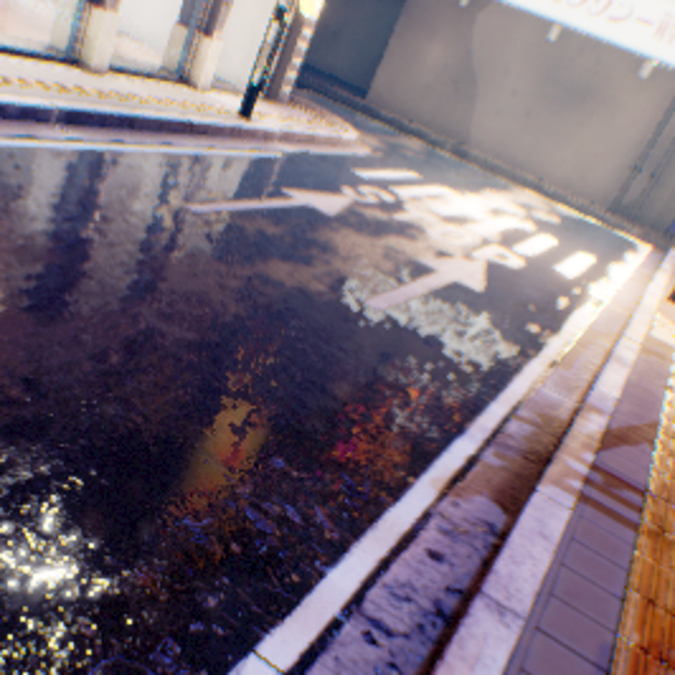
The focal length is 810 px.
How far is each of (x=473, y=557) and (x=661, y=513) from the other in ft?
5.47

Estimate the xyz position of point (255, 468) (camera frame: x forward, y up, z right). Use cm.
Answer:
(414, -70, -44)

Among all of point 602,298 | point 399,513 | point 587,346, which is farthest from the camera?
point 602,298

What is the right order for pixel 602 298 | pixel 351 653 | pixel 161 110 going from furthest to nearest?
pixel 602 298
pixel 161 110
pixel 351 653

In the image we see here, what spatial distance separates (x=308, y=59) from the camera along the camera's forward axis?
3206 centimetres

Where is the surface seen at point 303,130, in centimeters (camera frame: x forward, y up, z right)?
(1518, 357, -71)

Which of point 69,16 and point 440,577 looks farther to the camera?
point 69,16

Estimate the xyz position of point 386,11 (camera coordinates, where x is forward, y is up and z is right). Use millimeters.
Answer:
(30747, 11123, 1480)

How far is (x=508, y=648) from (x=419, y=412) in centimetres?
263

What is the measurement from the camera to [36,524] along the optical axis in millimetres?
3031

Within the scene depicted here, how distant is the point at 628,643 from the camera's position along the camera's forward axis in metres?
3.67

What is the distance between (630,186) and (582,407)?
19.3 metres

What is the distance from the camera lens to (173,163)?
9.76 m

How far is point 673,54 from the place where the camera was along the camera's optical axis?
2347 centimetres

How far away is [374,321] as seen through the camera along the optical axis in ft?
24.0

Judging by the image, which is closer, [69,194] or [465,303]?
[69,194]

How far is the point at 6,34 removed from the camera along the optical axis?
12.1 meters

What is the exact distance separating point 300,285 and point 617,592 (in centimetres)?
410

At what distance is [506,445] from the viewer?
5845mm

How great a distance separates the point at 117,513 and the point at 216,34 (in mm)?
12370

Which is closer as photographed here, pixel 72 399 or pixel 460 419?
pixel 72 399

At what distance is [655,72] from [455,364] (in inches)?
770

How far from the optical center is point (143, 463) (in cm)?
375
